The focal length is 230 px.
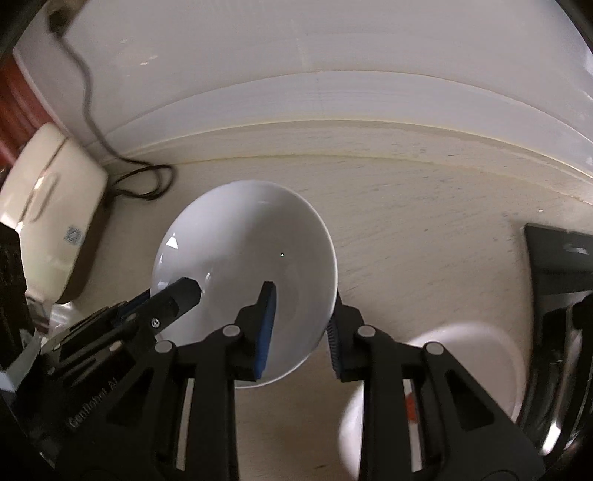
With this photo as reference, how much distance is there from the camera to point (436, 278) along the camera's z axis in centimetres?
16.8

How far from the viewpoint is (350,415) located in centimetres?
13.3

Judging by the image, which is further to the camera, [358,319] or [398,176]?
[398,176]

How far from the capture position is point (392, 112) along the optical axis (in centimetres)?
20.8

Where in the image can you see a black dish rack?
[560, 296]

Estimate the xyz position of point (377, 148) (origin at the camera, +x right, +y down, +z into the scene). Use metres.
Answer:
(0.093, -0.105, 0.245)

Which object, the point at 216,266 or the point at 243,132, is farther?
the point at 243,132

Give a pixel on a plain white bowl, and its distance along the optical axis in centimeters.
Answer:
(245, 259), 14.6 centimeters

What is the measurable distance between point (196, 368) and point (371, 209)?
0.649 feet

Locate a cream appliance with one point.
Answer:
[48, 211]

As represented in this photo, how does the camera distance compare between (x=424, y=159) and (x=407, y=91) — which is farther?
(x=424, y=159)

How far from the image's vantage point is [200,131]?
0.274m

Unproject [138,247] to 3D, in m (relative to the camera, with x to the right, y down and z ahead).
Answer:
(-0.219, 0.015, 0.257)

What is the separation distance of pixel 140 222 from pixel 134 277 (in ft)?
0.278

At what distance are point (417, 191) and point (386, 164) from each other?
4.8cm

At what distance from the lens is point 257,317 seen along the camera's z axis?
0.285 feet

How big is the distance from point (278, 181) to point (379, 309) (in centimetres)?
16.9

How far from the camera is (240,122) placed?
257 mm

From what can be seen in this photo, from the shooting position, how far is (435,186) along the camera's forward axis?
0.210 meters

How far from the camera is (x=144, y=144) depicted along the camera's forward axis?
30.4 centimetres
